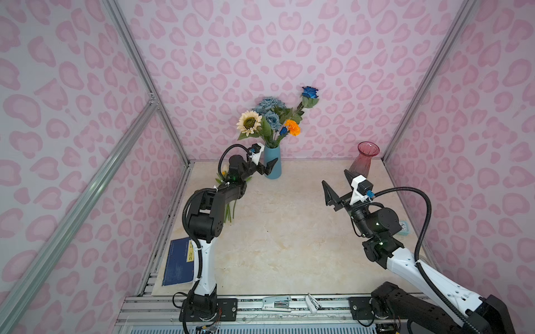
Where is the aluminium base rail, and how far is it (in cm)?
(318, 315), 73.9 cm
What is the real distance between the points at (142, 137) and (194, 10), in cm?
52.5
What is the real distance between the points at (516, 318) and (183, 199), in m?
1.285
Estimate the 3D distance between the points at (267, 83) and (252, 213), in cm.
60.6
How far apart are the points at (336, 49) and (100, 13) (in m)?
0.822
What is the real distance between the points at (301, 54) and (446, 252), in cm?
100.7
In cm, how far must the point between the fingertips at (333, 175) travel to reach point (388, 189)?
18.2
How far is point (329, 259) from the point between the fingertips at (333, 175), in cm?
40.1
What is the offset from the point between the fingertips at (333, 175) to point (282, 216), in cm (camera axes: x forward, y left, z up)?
32.1, 15.6, -19.1
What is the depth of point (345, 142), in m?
1.167
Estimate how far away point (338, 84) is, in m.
0.932
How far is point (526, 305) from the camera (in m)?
0.586
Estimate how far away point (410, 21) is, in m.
0.758
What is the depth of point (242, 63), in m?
0.860
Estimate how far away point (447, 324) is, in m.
0.477
